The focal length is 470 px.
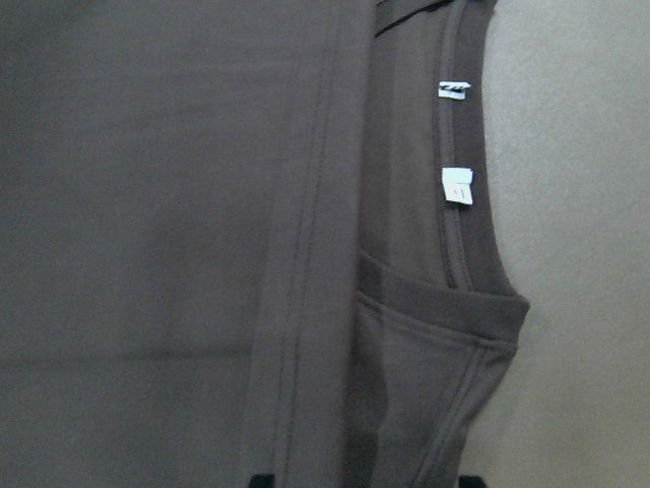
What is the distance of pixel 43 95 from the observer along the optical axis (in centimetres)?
26.6

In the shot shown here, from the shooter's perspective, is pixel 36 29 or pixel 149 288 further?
pixel 36 29

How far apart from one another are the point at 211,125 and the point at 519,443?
202mm

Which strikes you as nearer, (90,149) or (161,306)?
(161,306)

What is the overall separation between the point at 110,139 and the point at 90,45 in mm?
72

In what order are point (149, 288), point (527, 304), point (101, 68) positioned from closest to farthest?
point (527, 304)
point (149, 288)
point (101, 68)

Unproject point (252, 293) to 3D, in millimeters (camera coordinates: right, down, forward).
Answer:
(-33, 23, 209)

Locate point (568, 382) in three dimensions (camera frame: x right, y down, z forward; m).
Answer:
(0.093, 0.054, 0.181)

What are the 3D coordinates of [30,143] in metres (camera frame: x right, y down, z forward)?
(-0.160, -0.054, 0.254)

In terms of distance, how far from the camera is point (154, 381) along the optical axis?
0.655ft

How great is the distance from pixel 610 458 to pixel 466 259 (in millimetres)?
89

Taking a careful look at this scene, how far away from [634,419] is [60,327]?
0.24 m

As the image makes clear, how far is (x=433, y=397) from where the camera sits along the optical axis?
18.5 cm

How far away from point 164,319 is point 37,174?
11.3 cm

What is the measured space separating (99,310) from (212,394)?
0.223ft

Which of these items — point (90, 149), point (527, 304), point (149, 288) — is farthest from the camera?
point (90, 149)

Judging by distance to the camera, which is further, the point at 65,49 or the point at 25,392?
the point at 65,49

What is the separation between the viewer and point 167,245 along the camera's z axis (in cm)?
22.3

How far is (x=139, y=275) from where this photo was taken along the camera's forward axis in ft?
0.72

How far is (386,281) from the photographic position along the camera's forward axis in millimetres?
204

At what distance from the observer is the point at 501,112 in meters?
0.23

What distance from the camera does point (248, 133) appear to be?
240 mm

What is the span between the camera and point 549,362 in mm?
184
